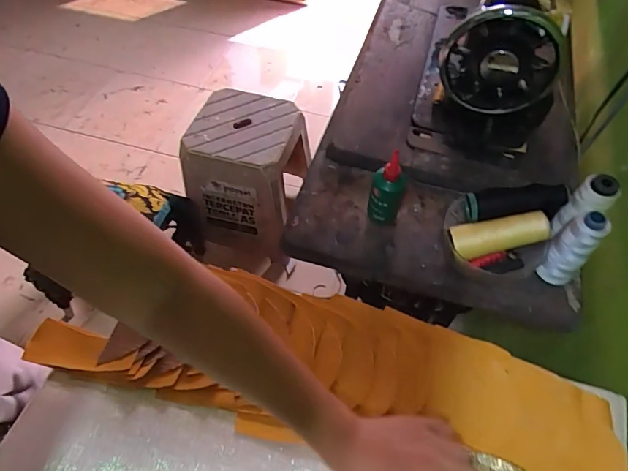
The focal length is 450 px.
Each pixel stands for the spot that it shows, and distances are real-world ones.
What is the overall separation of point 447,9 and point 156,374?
0.86 meters

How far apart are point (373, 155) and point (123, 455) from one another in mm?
494

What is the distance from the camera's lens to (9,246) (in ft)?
0.89

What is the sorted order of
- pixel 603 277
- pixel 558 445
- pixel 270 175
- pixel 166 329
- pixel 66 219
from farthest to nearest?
pixel 270 175, pixel 603 277, pixel 558 445, pixel 166 329, pixel 66 219

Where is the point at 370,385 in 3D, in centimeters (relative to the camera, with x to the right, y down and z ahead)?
(6.0, 16.1, 48.0)

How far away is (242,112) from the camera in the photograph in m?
1.27

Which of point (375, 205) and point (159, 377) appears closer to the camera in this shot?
point (159, 377)

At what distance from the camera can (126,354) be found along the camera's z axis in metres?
0.50

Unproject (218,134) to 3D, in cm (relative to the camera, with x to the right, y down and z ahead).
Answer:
(-26.3, -28.0, 123.6)

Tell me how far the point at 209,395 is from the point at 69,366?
163mm

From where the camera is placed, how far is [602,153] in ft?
2.26

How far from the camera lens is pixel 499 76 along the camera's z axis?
56.3cm

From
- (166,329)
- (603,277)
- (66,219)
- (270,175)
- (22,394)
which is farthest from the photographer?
(270,175)

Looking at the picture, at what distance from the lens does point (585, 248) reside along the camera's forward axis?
1.650 ft

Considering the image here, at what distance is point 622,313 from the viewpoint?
0.56 metres

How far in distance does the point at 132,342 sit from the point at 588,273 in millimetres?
619

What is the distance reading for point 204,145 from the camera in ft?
3.92

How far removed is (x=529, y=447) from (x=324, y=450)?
0.23m

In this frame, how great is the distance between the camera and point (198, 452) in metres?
0.45

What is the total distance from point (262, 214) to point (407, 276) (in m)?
0.76

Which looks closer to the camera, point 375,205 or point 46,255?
point 46,255

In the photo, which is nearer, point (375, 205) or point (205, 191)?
point (375, 205)

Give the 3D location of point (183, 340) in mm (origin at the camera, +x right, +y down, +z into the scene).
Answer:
(-99, 80, 342)
